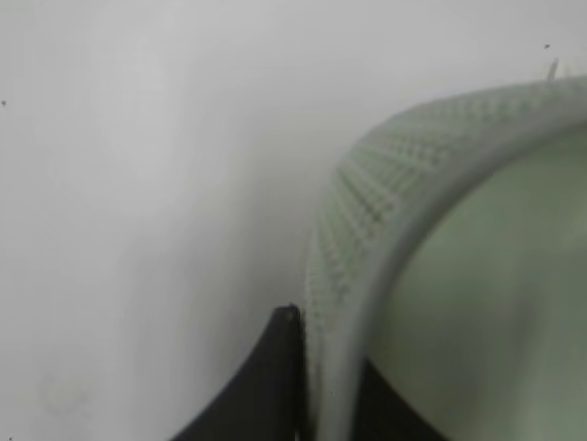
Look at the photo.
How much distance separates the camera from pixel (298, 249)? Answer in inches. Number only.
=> 9.1
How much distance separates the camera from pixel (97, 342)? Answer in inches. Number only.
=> 9.0
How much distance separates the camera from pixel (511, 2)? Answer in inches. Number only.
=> 8.7
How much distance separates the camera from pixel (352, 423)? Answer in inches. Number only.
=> 2.9
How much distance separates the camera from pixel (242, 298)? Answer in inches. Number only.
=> 9.2
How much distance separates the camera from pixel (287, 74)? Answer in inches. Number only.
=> 8.5
